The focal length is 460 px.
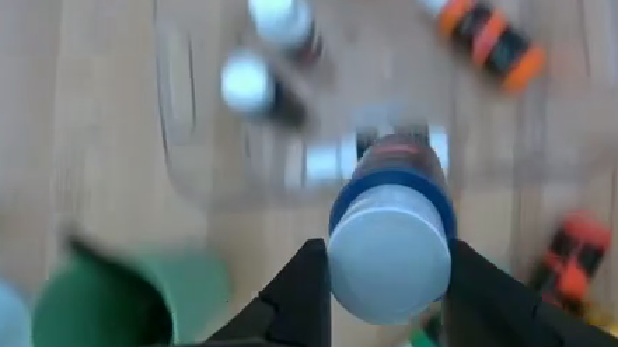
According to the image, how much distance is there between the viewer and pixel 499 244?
32.2 cm

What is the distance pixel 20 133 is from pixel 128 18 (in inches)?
5.24

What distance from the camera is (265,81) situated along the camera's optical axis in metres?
0.26

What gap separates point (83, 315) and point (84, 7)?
25.8cm

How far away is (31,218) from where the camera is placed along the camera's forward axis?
39.2 centimetres

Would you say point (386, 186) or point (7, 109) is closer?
point (386, 186)

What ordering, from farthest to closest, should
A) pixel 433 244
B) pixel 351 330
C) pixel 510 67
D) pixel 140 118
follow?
pixel 140 118
pixel 351 330
pixel 510 67
pixel 433 244

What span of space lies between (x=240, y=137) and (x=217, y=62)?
0.06 metres

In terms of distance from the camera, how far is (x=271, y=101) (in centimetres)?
27.0

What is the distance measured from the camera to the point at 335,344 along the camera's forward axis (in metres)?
0.07

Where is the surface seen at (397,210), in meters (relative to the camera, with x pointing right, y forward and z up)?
(0.018, 0.088, -0.007)

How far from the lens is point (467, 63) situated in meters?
0.33

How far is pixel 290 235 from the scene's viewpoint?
0.35 metres

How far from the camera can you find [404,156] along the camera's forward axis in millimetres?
126

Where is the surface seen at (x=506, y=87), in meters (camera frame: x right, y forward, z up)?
(0.146, 0.324, 0.064)

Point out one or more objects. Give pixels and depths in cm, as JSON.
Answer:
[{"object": "white cap", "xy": [344, 221], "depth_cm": 9.2}]

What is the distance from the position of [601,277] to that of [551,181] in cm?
7.8

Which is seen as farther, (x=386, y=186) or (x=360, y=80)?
(x=360, y=80)
